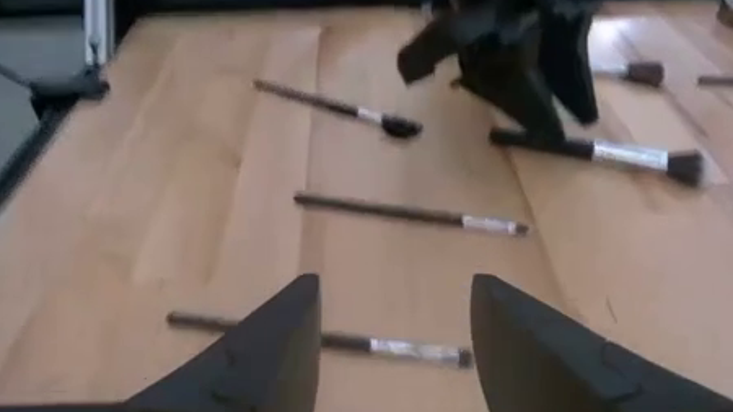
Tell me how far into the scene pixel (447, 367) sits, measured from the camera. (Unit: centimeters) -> 24.3 centimeters
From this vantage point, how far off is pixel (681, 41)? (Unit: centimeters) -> 49.2 centimeters
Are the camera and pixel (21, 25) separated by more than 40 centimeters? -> Yes
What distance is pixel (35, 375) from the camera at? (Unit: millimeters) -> 240 millimeters
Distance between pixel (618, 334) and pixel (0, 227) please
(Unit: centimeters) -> 35.5 centimeters
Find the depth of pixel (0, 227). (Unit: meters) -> 0.317 meters
